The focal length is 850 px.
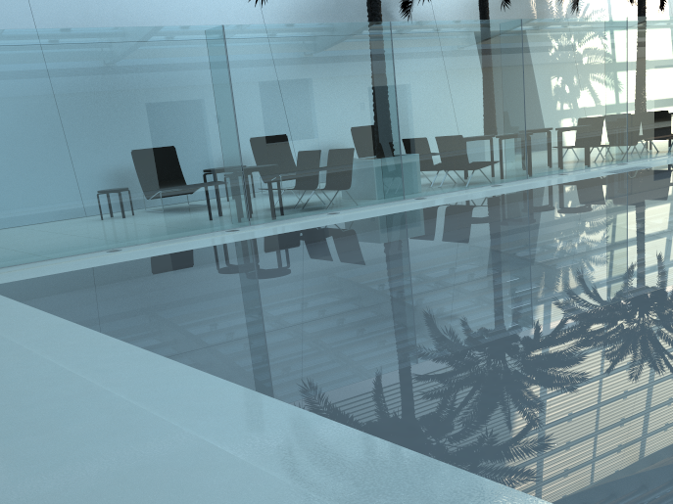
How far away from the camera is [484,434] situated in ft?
11.6

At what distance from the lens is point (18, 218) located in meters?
10.6

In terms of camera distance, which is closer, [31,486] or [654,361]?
[31,486]

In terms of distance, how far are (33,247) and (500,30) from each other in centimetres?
847

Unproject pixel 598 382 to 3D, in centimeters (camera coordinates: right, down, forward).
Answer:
(127, 63, 408)

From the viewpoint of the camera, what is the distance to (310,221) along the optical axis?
12.4 m

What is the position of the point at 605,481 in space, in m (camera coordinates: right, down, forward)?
(0.97, 0.82, 2.95)

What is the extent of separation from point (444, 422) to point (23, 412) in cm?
222

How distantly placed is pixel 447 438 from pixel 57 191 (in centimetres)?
842

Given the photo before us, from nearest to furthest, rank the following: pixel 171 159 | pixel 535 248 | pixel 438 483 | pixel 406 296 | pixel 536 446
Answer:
pixel 438 483
pixel 536 446
pixel 406 296
pixel 535 248
pixel 171 159

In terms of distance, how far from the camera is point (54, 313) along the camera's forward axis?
24.3 ft

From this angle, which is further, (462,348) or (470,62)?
(470,62)

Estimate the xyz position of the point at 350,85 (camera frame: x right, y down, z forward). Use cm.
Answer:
(21, -242, 1326)

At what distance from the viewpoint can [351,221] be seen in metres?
12.1

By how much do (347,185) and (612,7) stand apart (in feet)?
55.5

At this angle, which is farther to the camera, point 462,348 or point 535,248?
point 535,248

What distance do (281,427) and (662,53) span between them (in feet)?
52.0

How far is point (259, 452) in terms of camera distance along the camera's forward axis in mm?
3546

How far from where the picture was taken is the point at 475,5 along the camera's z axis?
2370cm

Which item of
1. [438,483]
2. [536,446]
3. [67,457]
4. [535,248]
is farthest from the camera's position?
[535,248]

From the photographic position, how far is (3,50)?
10.5 metres

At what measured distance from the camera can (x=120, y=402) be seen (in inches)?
174

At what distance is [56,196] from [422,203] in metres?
5.43
